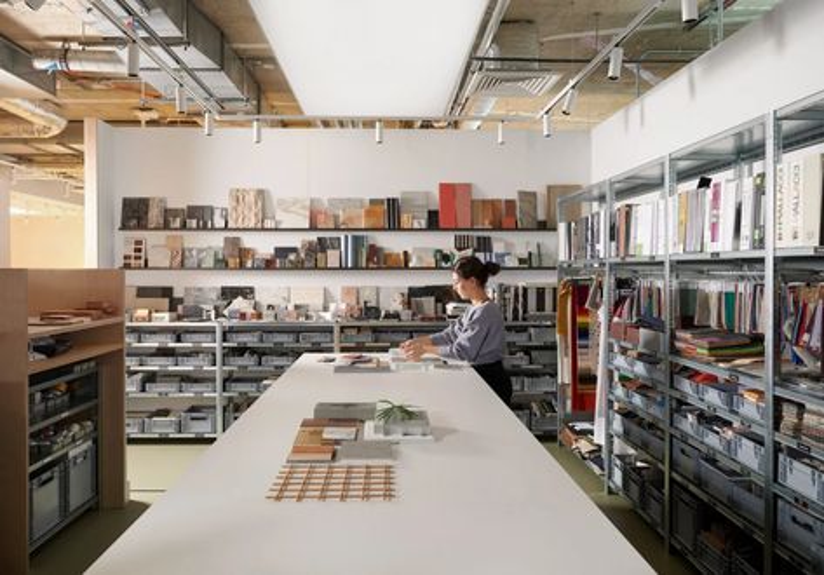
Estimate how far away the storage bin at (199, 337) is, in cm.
657.6
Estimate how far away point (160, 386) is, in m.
6.55
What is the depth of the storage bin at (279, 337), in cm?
657.4
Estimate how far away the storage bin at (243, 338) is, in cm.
656.4
